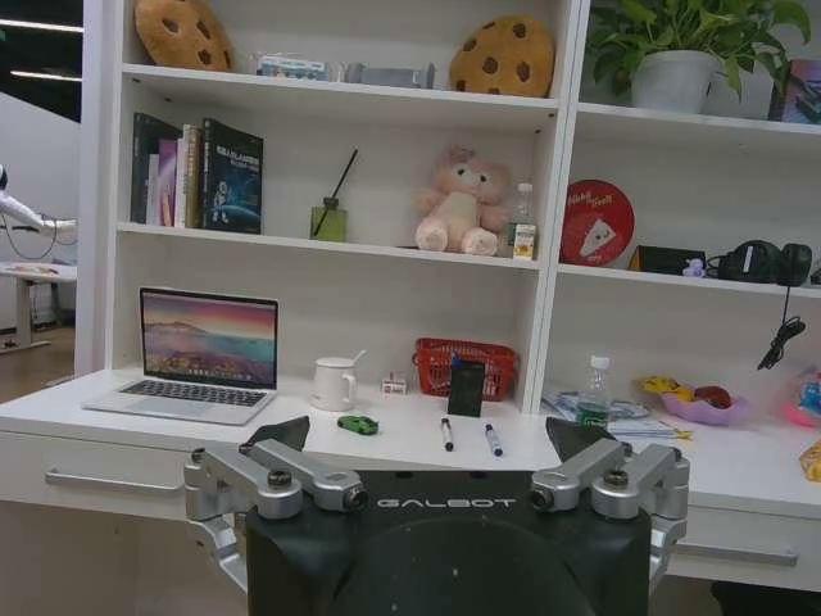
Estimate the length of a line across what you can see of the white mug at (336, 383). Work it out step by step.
Actual size ≈ 10.7 cm
Edges: (333, 410), (340, 358)
Apparent size = √((340 - 333)² + (410 - 358)²) = 52 px
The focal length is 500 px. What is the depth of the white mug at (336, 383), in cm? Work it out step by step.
Distance from the camera = focal length × actual size / apparent size = 500 × 10.7 / 52 = 102.9 cm
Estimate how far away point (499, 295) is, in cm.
135.2
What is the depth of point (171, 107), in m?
1.299
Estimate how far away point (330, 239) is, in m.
1.311
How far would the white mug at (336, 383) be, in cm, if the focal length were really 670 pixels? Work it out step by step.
Distance from the camera = focal length × actual size / apparent size = 670 × 10.7 / 52 = 137.9 cm
